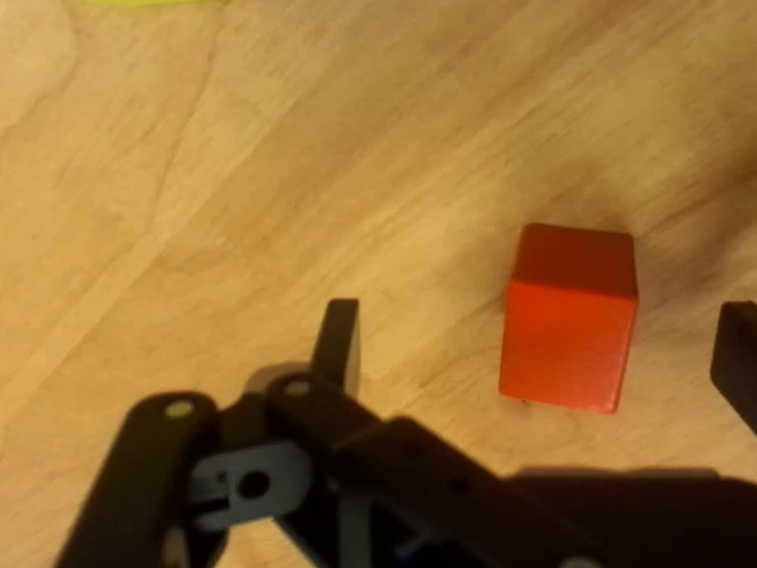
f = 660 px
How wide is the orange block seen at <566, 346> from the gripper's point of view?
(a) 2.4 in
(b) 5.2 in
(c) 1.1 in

(c) 1.1 in

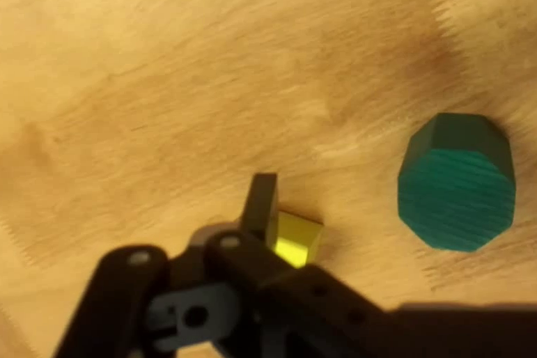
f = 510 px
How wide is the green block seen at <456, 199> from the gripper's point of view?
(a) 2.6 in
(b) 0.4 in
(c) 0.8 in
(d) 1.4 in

(d) 1.4 in

